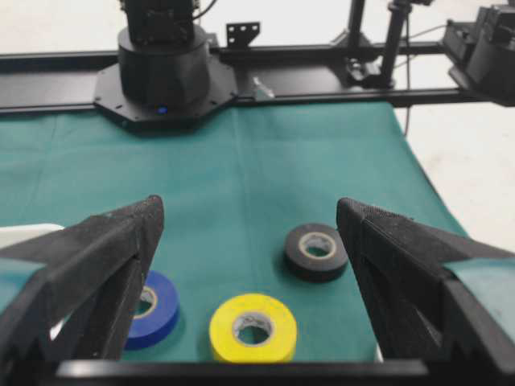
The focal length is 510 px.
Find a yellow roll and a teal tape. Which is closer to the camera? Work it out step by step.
Yellow roll: at (256, 310), depth ≈ 45.6 cm
Teal tape: at (488, 277), depth ≈ 9.4 cm
Depths: 9.4 < 45.6
Closer: teal tape
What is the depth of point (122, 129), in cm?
70.6
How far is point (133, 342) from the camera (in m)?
0.437
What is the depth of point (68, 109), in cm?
73.3
